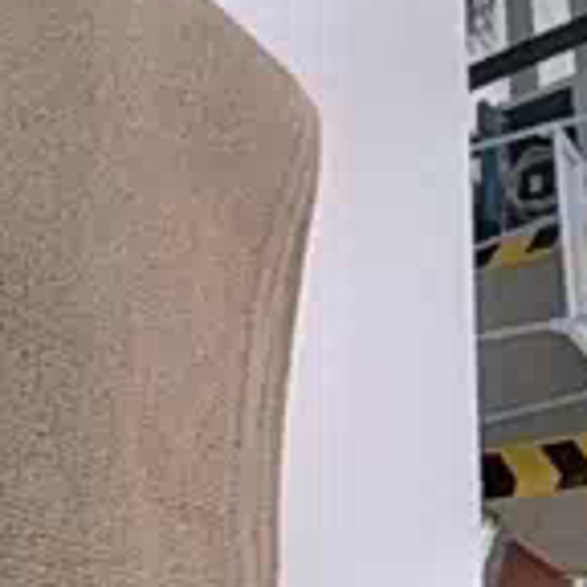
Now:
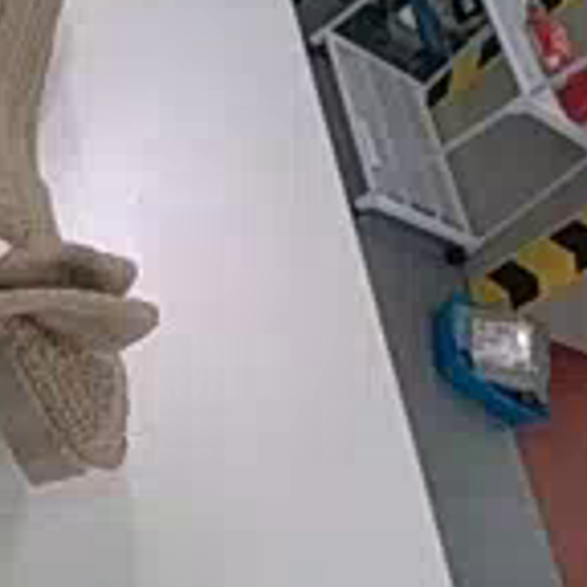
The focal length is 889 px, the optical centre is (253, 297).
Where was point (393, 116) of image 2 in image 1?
hidden
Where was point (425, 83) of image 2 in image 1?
[475, 244]
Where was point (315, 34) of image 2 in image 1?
hidden
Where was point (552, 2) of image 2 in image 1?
out of view
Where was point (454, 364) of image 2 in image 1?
hidden
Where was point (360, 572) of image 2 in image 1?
out of view
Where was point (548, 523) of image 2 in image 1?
out of view
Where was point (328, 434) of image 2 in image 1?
out of view
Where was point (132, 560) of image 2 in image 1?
out of view
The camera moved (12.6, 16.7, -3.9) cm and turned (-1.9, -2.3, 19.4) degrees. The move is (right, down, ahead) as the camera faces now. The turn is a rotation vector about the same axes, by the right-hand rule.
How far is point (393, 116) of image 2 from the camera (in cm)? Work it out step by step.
Same point in image 1: hidden, so can't triangulate
Estimated depth ≈ 227.4 cm
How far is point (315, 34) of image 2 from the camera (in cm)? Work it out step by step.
Same point in image 1: hidden, so can't triangulate
Estimated depth ≈ 224.9 cm
